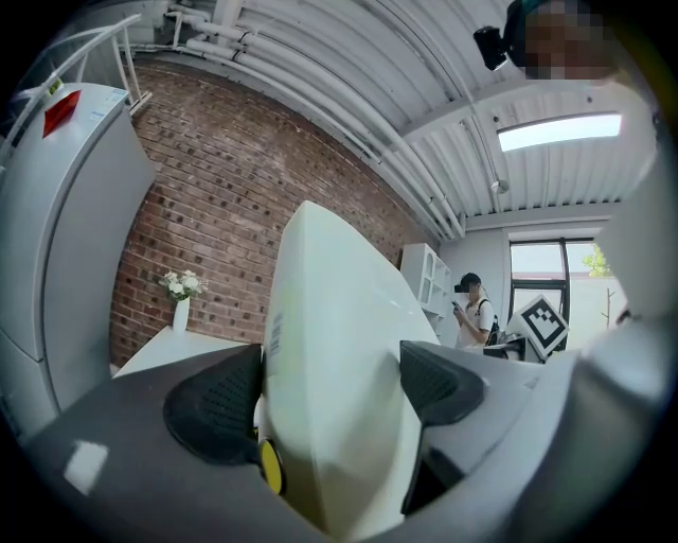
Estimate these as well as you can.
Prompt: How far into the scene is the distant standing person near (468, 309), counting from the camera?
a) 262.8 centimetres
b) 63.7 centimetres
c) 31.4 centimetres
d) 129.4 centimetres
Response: d

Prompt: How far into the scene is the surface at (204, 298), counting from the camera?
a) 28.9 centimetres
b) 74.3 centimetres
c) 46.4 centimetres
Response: b

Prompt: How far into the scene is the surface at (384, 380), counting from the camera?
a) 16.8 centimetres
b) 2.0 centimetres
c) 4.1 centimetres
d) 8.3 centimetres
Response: d

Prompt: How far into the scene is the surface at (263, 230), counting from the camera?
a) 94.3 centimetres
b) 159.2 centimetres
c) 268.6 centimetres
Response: a

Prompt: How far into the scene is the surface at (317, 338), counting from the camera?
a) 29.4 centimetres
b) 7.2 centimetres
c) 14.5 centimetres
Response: b

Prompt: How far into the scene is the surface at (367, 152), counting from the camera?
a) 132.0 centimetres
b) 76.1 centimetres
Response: a

